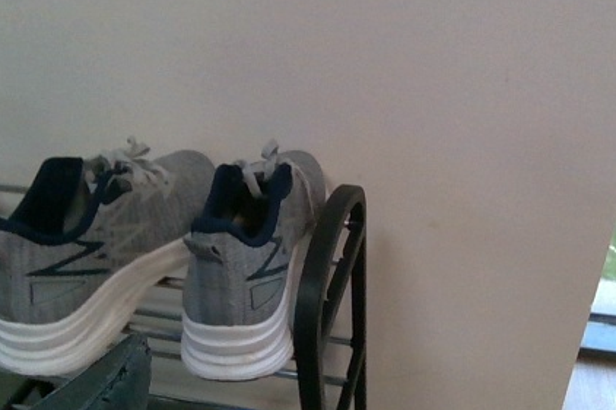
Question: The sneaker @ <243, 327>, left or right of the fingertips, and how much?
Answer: left 2.8 in

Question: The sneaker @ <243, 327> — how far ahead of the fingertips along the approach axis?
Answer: 8.1 in

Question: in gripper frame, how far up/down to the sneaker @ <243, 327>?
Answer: down 6.6 in

